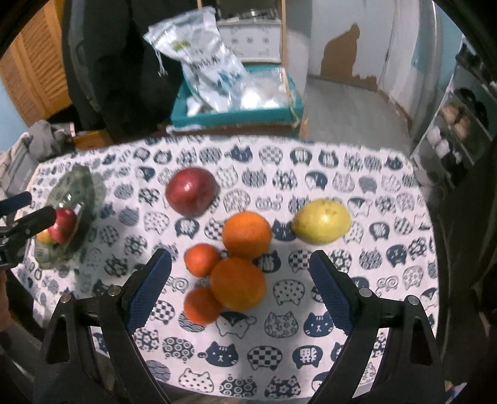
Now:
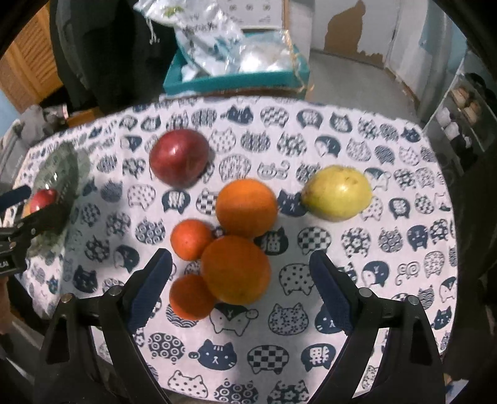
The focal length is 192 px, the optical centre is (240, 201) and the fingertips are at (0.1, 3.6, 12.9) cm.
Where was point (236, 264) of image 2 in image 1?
[238, 278]
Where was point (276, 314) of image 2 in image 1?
[271, 320]
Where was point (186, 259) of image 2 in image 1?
[197, 275]
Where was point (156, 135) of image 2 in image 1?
[167, 168]
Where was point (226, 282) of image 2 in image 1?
[230, 293]
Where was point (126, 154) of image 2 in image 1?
[141, 184]
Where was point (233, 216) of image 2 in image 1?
[236, 241]
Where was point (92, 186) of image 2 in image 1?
[110, 210]
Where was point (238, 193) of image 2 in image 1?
[240, 222]
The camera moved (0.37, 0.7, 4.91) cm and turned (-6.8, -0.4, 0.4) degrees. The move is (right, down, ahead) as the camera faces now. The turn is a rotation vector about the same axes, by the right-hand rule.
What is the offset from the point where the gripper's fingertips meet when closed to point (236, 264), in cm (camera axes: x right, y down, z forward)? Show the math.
Same point in image 1: (238, 278)
Lens distortion: too large to triangulate
Depth ≈ 14.7 cm
Right of the camera ≈ -0.3 cm
Down from the camera ≈ 5.0 cm
Offset = (right, down, depth) - fingertips = (-0.3, 5.0, 14.7) - (0.1, 3.6, 12.9) = (-0.4, 1.4, 1.8) cm
Between the fingers? maybe
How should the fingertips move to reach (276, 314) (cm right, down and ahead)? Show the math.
Same point in image 1: (271, 320)
Lens distortion: too large to triangulate
Depth ≈ 16.9 cm
Right of the camera ≈ 3.7 cm
Down from the camera ≈ 11.5 cm
Offset = (right, down, depth) - fingertips = (3.7, 11.5, 16.9) - (0.1, 3.6, 12.9) = (3.6, 7.9, 4.0) cm
Between the fingers? no
